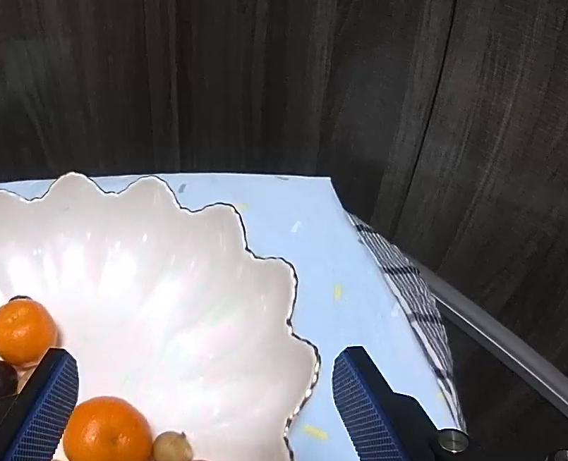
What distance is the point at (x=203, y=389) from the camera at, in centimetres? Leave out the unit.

24.7

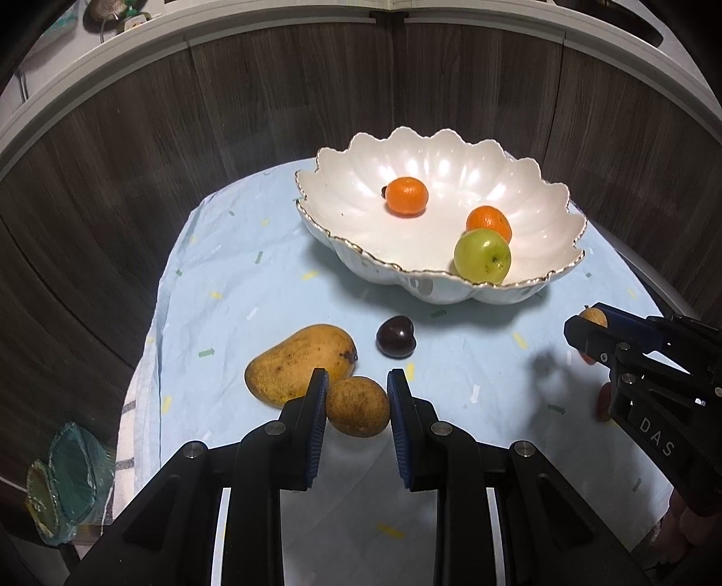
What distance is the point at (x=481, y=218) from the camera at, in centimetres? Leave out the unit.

22.3

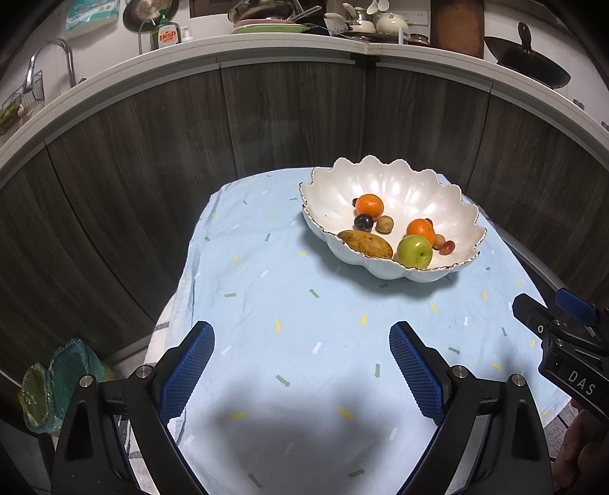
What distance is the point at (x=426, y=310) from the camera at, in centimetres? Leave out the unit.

25.3

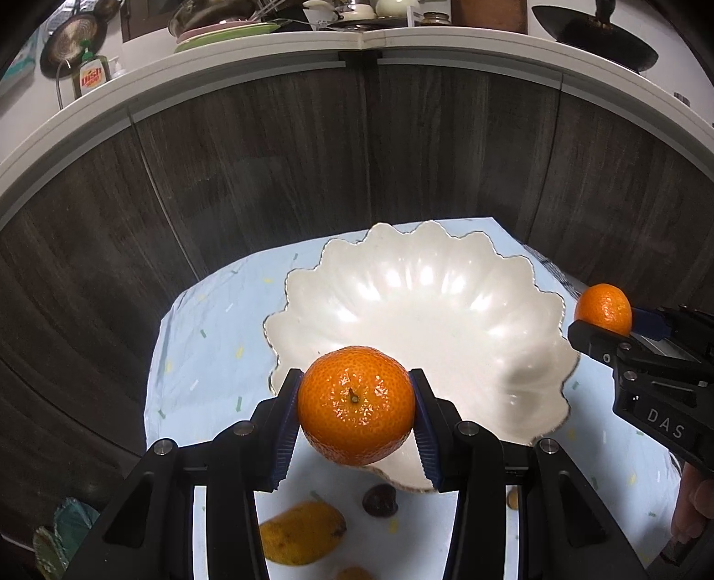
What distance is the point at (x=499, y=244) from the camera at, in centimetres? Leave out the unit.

38.8

